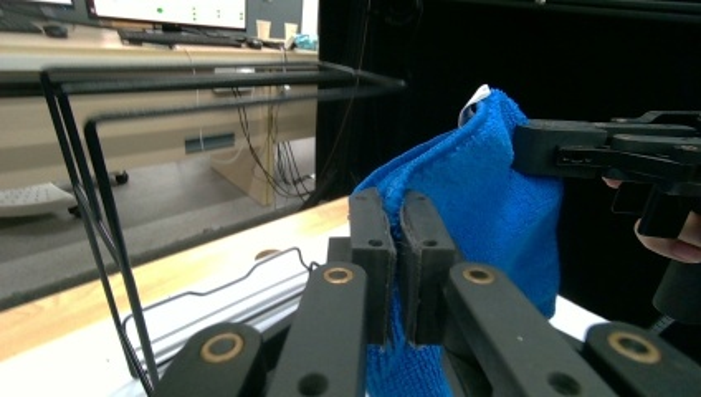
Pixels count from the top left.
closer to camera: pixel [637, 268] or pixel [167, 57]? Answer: Pixel [637, 268].
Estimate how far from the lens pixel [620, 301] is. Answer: Approx. 103.4 centimeters.
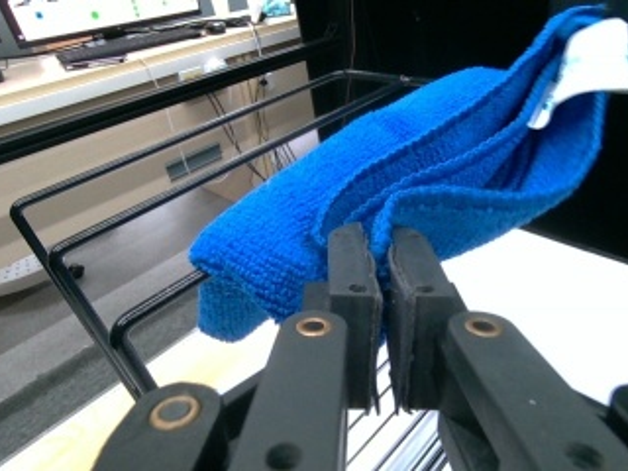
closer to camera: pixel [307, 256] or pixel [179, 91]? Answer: Pixel [307, 256].
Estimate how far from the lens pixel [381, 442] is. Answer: Approx. 33.8 centimeters.
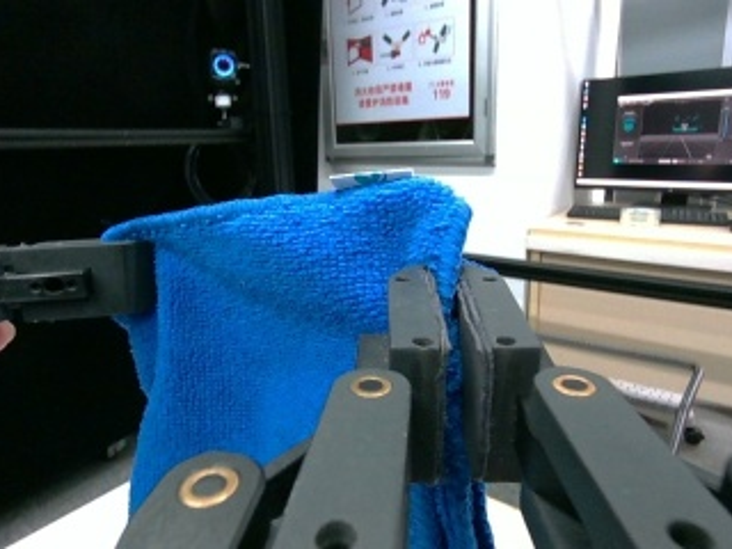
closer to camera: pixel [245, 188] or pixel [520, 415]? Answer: Pixel [520, 415].
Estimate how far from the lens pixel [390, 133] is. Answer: Approx. 158.3 centimeters.
